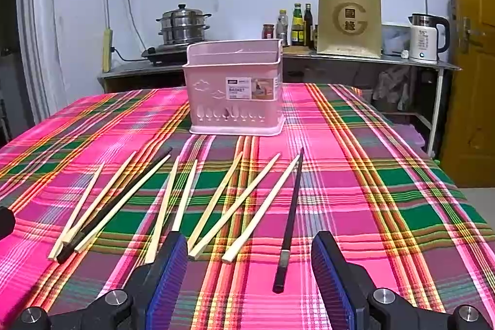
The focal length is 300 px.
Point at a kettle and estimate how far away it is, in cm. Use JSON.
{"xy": [423, 48], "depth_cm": 113.8}
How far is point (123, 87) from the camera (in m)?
1.548
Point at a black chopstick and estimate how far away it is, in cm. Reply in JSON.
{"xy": [87, 229], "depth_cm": 25.6}
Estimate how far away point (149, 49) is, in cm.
137.5
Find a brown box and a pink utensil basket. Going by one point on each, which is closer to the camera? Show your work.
Brown box: pixel (350, 15), depth ≈ 114.8 cm
Pink utensil basket: pixel (234, 79), depth ≈ 42.2 cm
Depths: 42.2 < 114.8
Answer: pink utensil basket
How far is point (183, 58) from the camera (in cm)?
138.1
